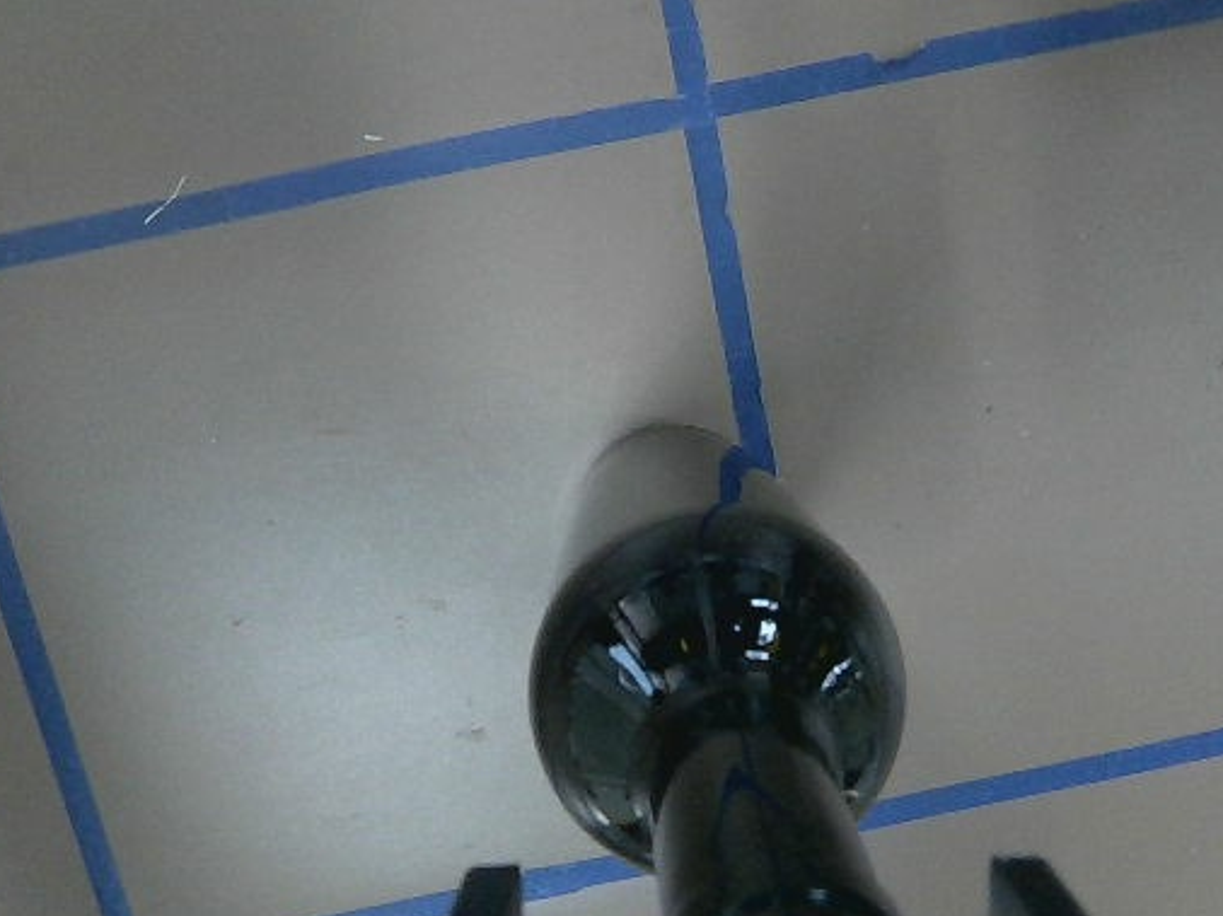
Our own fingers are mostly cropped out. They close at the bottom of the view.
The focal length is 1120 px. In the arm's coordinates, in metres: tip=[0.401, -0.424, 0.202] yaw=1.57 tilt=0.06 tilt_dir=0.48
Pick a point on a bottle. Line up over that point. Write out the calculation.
Bottle: at (721, 687)
Going straight down, the gripper lands at: (689, 586)
Error right in the image: about -0.003 m
Error up in the image: about 0.025 m, after correcting for the viewing angle (in raw pixels, the point is below the landing spot)
Image right, in the arm's axes = (cos(yaw), sin(yaw)) = (cos(1.57), sin(1.57)) = (0.001, 1.000)
Image up, in the arm's axes = (-sin(yaw), cos(yaw)) = (-1.000, 0.001)
Move = error right * image right + error up * image up = -0.003 * (0.001, 1.000) + 0.025 * (-1.000, 0.001) = (-0.025, -0.003) m
New position = tip + move = (0.401, -0.424) + (-0.025, -0.003) = (0.376, -0.427) m
Length of the move = sqrt((-0.025)^2 + (-0.003)^2) = 0.025 m
Lined up before moving (within 0.02 m)? 0.025 >= 0.02, so no
